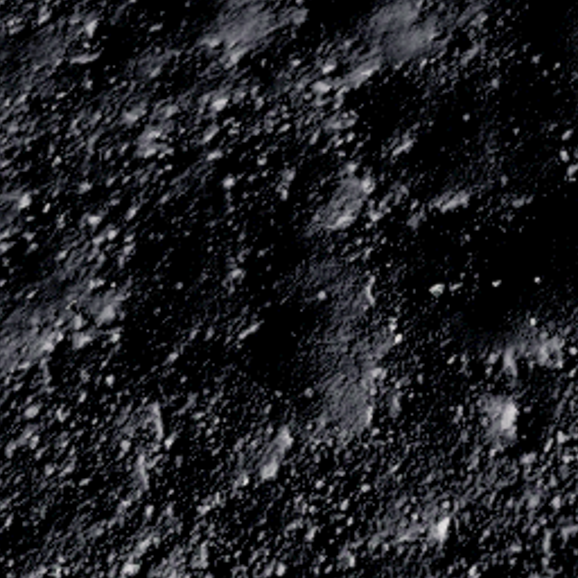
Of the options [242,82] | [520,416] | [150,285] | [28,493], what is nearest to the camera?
[28,493]

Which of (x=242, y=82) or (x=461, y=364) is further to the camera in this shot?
(x=242, y=82)

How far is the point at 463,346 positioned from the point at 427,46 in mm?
1840

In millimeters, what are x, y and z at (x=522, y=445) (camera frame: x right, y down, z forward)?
(960, 668, 3307)

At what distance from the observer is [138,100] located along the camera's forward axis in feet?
13.6

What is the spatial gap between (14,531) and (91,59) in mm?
2765

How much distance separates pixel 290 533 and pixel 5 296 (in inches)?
72.0

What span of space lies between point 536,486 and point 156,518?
1.60 meters

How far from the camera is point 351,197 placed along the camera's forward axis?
385 centimetres

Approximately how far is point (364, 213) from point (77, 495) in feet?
6.49

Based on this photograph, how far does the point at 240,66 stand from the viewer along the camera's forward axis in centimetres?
424

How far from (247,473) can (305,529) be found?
34 cm

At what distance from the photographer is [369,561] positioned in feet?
10.1

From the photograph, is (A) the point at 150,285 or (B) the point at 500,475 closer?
(B) the point at 500,475

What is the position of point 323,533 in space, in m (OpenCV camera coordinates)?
(0.12, 1.03, 3.12)

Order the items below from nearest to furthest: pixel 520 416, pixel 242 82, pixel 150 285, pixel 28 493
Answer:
1. pixel 28 493
2. pixel 520 416
3. pixel 150 285
4. pixel 242 82

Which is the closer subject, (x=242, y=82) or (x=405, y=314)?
(x=405, y=314)

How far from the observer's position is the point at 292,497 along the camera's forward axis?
3180 millimetres

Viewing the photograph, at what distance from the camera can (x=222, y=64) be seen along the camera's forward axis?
425cm

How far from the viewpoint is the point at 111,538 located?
3076mm

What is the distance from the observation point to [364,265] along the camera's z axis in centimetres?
368

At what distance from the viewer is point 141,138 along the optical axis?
13.2ft

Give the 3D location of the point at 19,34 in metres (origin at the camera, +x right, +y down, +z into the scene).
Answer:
(-1.74, -1.63, 4.37)
